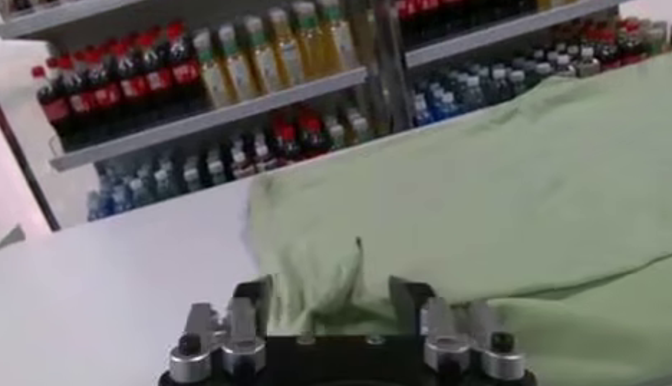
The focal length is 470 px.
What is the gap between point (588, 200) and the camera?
348mm

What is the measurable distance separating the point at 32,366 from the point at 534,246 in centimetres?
34.2

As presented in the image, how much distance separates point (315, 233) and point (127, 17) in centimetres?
132.2

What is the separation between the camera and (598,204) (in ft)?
1.12

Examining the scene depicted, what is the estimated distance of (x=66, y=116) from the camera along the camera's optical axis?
119.5 centimetres

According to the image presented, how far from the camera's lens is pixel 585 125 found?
1.497ft

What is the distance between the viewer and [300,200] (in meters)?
0.44

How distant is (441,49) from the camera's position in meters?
1.30

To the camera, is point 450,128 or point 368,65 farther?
point 368,65

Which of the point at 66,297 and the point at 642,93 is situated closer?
the point at 66,297

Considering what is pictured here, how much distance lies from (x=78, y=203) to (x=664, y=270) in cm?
149.7

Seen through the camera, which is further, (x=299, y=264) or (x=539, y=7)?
(x=539, y=7)

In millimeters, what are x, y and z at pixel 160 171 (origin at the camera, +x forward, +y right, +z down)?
(1308, -501, -61)

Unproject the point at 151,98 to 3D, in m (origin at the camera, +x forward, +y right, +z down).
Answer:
(1.229, -0.498, -0.254)

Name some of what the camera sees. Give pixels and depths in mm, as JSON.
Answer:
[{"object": "shirt", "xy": [532, 178], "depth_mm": 392}]

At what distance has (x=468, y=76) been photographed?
142.7 cm

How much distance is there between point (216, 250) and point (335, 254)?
11.2cm

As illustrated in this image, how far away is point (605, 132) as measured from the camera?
1.423ft
